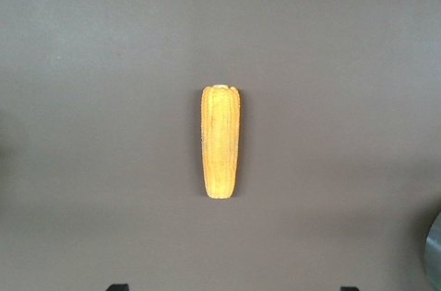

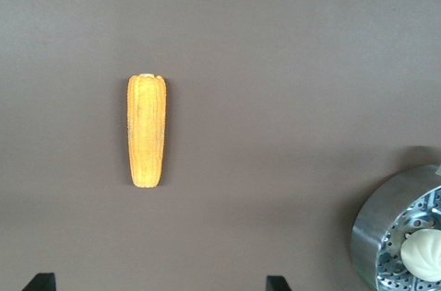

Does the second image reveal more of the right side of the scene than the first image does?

Yes

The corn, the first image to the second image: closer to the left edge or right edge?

Left edge

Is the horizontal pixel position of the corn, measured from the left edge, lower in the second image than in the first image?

Yes

